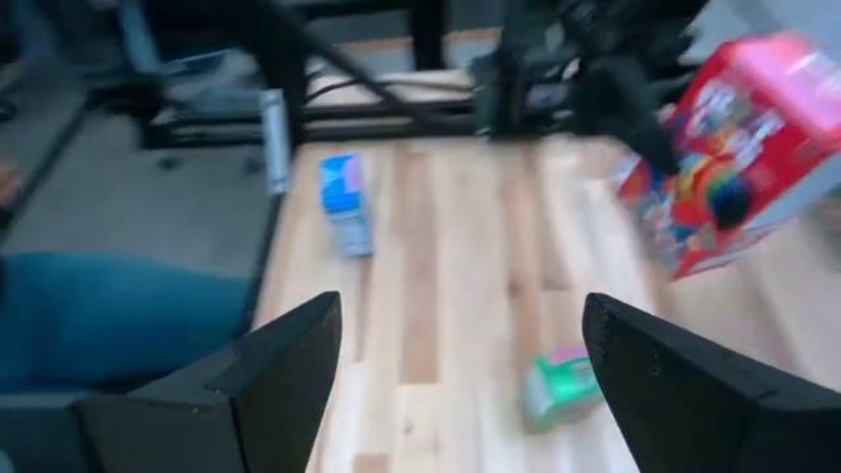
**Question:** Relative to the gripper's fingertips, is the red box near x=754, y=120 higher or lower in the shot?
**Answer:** Higher

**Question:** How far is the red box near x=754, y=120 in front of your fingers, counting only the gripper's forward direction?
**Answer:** About 10.6 centimeters

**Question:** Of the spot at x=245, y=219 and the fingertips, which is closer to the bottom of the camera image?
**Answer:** The fingertips

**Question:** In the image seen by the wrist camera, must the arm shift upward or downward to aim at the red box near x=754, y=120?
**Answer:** Up

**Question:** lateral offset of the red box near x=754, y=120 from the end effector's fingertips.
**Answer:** 14.1 centimeters right

